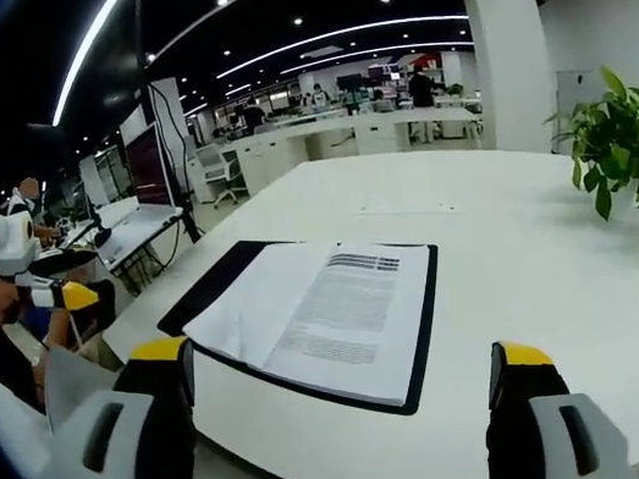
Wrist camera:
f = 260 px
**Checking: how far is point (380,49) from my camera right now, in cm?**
Looks like 504.9 cm.

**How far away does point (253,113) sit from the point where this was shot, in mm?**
I'd say 4808 mm.

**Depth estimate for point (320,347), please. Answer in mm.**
314 mm from the camera.

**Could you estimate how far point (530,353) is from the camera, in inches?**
Around 2.7 in.

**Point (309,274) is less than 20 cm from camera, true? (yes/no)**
no

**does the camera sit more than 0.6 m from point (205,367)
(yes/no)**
no

